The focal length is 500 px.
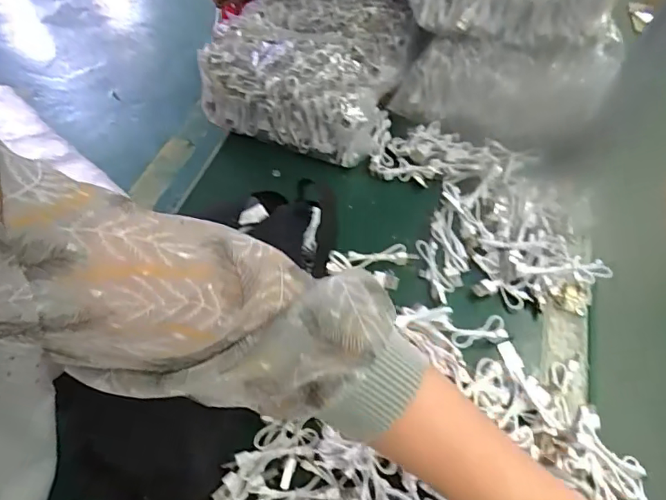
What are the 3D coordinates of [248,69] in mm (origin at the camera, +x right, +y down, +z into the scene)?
(-93, -199, 556)

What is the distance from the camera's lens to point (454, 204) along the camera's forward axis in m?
0.536

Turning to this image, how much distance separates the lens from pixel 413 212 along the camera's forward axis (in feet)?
1.784

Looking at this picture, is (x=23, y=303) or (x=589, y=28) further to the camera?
(x=589, y=28)

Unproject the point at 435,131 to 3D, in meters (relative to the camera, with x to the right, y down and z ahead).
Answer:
(0.125, -0.145, 0.617)

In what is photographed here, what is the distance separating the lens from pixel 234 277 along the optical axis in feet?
0.855

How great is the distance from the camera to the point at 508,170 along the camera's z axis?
0.576 m

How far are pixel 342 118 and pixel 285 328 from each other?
1.103 ft

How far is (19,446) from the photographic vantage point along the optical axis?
0.276 metres

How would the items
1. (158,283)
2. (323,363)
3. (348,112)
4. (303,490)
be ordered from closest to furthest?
1. (158,283)
2. (323,363)
3. (303,490)
4. (348,112)

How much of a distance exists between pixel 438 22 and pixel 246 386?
1.527 feet

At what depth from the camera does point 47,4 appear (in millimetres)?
1906

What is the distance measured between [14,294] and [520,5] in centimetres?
56.0

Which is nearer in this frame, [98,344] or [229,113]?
[98,344]

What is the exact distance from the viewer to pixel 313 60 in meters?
0.563

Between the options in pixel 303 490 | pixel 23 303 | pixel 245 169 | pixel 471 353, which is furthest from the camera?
pixel 245 169

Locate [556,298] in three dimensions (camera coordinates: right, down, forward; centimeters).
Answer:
(21.8, 4.7, 49.2)

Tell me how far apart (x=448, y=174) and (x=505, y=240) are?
0.109 m

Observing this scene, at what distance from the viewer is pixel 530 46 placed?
58.4 cm

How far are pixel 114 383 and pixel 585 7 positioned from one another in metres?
0.577

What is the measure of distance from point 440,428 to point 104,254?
0.198 metres

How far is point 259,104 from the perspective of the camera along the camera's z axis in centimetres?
56.2

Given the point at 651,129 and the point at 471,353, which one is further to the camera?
the point at 651,129
